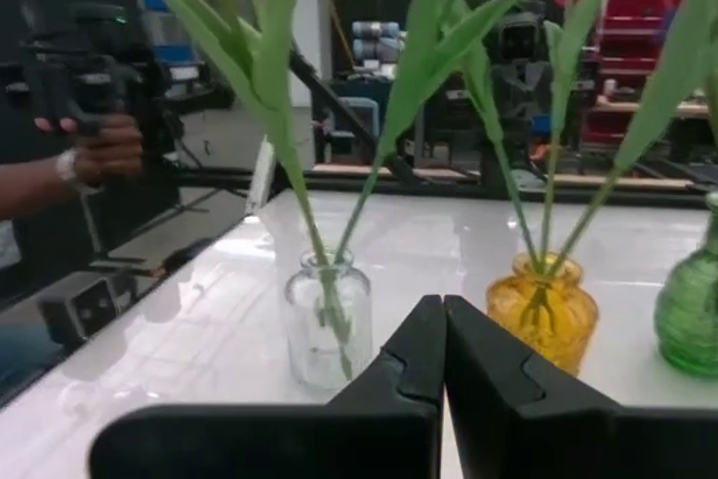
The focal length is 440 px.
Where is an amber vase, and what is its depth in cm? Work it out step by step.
Pixel: (542, 307)
Edge pixels: (512, 275), (592, 333)
Size in the image = √((592 − 512)² + (333 − 275)²) = 99 px
Real size ≈ 6.0 cm
Distance = focal length × real size ÷ size in the image = 440 × 6.0 ÷ 99 = 26.7 cm
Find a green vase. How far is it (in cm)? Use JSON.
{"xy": [715, 295], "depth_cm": 31.0}
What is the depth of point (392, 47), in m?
2.64
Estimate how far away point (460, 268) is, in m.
0.50
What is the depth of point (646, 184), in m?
0.75
